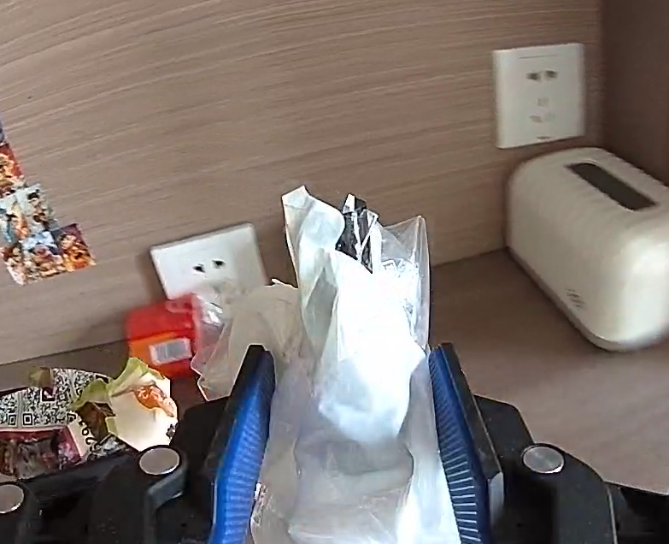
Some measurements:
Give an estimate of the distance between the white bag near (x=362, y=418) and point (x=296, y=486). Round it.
2 cm
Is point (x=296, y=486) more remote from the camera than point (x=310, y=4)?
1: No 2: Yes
1
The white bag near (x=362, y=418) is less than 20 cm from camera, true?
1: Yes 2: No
1
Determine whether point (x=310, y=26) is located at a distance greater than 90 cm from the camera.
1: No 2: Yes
1
